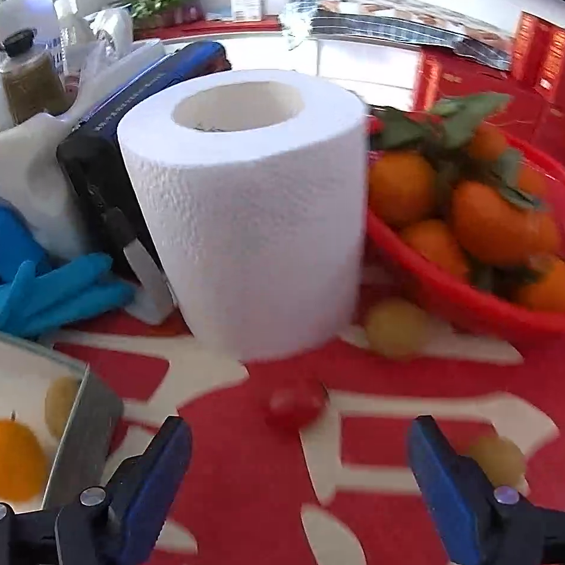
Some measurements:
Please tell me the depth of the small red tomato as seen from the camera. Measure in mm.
130 mm
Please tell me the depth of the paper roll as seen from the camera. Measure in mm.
92 mm
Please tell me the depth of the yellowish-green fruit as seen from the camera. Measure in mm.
112 mm
